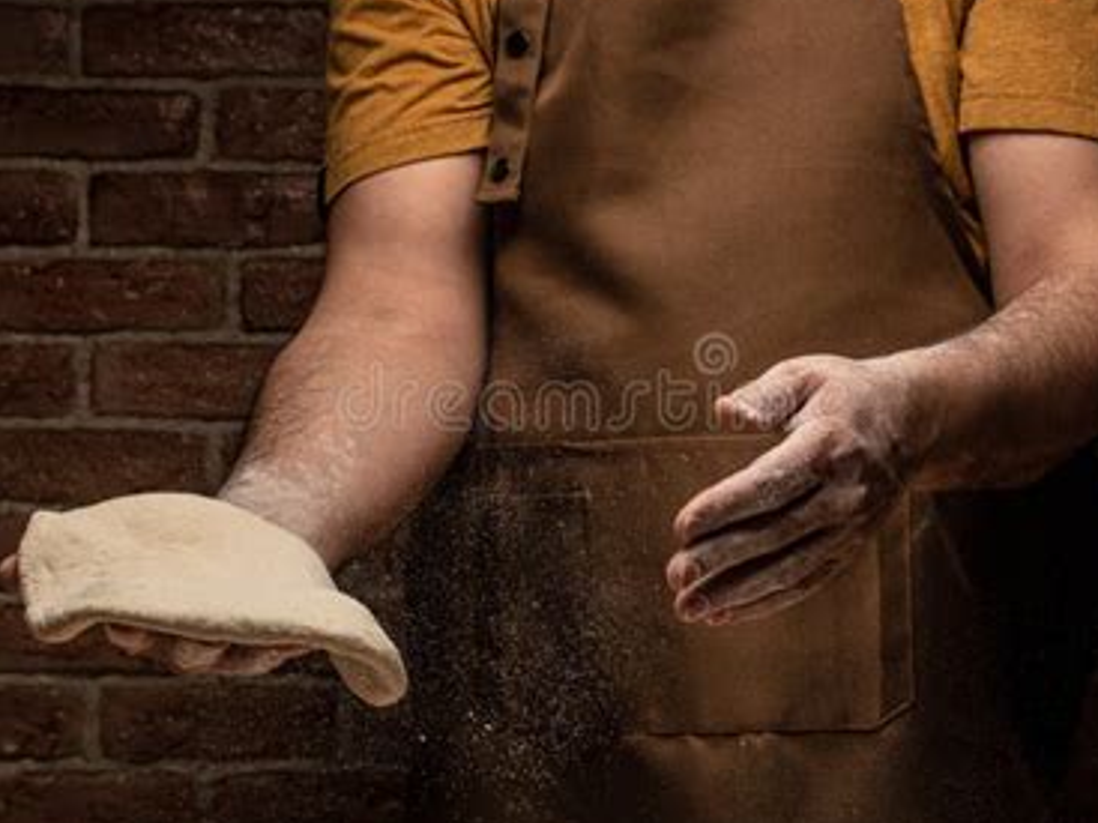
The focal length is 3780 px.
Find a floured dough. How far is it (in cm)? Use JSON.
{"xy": [198, 582], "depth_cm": 211.3}
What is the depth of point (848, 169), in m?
2.44
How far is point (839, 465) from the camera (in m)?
2.03
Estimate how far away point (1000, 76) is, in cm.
241.4
